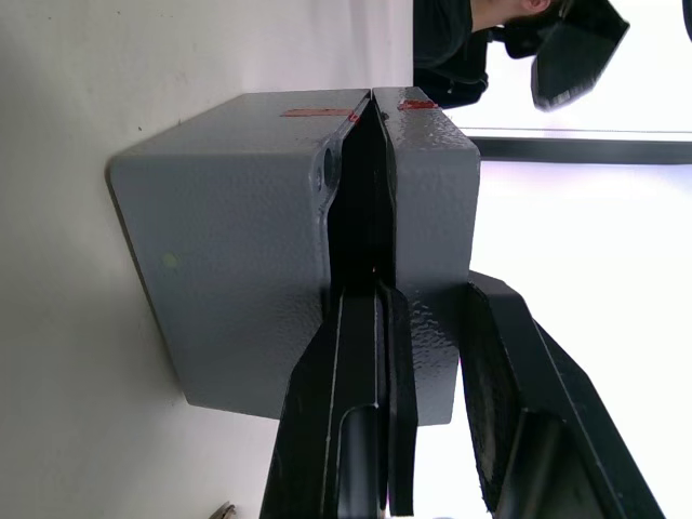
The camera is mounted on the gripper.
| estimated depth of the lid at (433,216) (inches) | 3 |
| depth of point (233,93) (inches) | 5 |
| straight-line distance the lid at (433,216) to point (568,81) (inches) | 6 |
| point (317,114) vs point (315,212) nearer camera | point (315,212) |
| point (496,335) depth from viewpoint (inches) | 3 |
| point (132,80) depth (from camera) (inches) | 3 |
